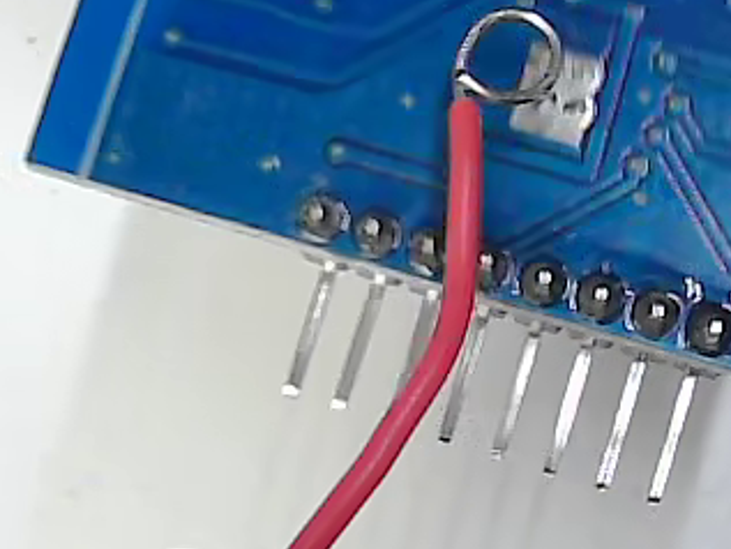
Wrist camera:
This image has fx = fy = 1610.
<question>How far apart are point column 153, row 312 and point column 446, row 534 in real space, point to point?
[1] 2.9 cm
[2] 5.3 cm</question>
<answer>[2] 5.3 cm</answer>
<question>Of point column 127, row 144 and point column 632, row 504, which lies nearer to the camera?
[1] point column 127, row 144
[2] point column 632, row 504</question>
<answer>[1] point column 127, row 144</answer>
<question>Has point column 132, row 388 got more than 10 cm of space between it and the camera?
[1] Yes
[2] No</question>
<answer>[1] Yes</answer>
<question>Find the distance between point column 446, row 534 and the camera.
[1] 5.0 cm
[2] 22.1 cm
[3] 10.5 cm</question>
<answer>[2] 22.1 cm</answer>
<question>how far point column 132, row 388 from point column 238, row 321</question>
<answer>1.9 cm</answer>
